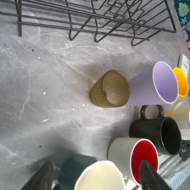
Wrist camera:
How do I get my jaws over to the dark green mug at (80, 169)? Need all three directions.
left by 0.022 metres; down by 0.076 metres; forward by 0.052 metres

